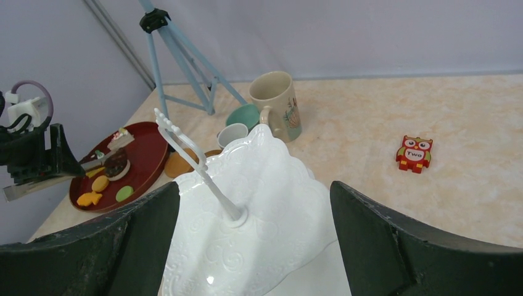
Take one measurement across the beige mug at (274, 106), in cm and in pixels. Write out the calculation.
Actual size ≈ 8.0 cm
Edge pixels: (259, 110), (296, 103)
Size in the image = √((296 − 259)² + (110 − 103)²) = 38 px
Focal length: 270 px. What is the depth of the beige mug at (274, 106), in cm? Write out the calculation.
Distance = focal length × actual size / size in the image = 270 × 8.0 / 38 = 56.8 cm
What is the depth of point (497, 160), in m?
0.44
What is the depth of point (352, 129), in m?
0.58
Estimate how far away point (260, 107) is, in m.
0.53
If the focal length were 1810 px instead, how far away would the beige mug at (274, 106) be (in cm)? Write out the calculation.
Distance = focal length × actual size / size in the image = 1810 × 8.0 / 38 = 381.1 cm
